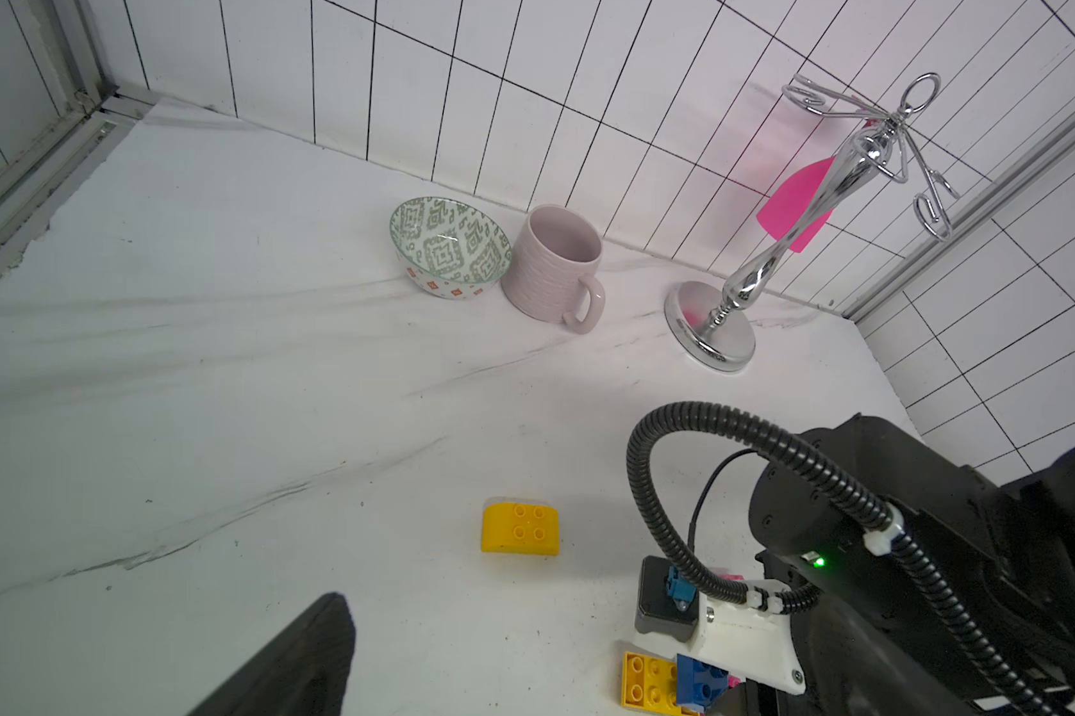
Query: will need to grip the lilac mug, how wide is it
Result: 9.3 centimeters
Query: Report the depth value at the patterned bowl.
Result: 45.9 centimeters
